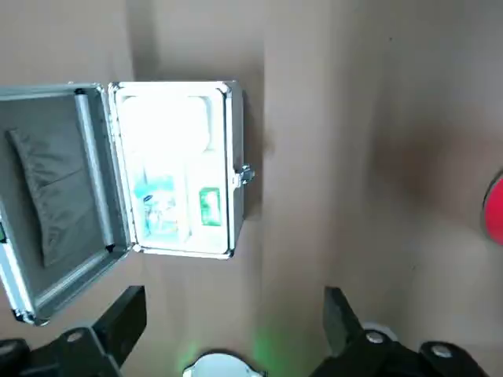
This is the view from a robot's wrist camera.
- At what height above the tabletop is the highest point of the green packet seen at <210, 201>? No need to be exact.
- 102mm
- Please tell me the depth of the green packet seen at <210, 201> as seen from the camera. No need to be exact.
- 453mm
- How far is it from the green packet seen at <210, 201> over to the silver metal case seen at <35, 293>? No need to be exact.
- 237mm
